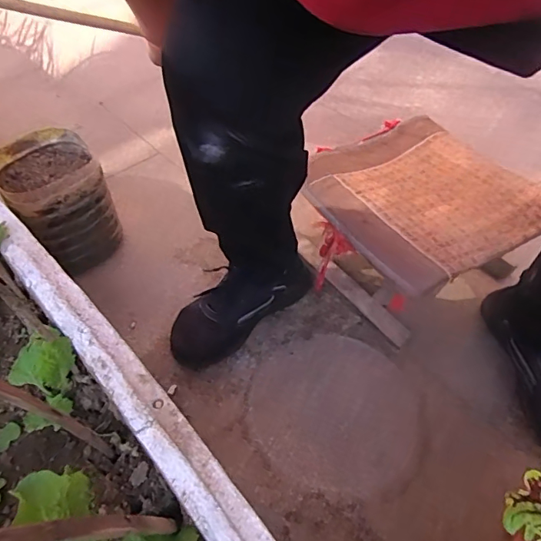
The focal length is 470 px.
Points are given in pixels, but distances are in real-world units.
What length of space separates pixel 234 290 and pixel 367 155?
0.30m

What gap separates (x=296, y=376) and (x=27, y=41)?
149.9cm

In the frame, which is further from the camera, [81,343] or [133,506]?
[81,343]

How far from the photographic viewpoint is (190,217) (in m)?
0.91

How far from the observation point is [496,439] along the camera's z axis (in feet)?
2.05

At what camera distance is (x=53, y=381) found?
0.34 meters

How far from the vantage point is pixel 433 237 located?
24.60 inches

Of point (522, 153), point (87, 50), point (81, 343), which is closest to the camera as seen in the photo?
point (81, 343)

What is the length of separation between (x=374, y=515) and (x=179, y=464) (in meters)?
0.37

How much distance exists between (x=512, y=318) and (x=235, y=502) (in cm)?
50.0

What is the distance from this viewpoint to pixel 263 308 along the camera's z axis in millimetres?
695

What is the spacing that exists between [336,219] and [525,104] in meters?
0.75

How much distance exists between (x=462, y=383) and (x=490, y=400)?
0.04 metres

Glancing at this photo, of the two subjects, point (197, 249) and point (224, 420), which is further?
point (197, 249)

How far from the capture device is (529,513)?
0.24 meters

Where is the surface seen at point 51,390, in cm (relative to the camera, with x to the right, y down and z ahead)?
(-17.3, 9.5, 35.2)

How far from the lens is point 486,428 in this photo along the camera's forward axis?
0.64 meters

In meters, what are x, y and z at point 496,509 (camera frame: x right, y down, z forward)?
(0.264, 0.284, 0.570)

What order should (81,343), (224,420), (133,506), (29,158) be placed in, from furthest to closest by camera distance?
(29,158) > (224,420) > (81,343) > (133,506)

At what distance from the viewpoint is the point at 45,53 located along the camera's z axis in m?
1.43

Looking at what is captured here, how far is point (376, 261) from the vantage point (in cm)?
62.0

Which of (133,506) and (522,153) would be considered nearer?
(133,506)

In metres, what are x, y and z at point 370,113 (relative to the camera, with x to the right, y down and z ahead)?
(0.232, -0.372, 1.145)
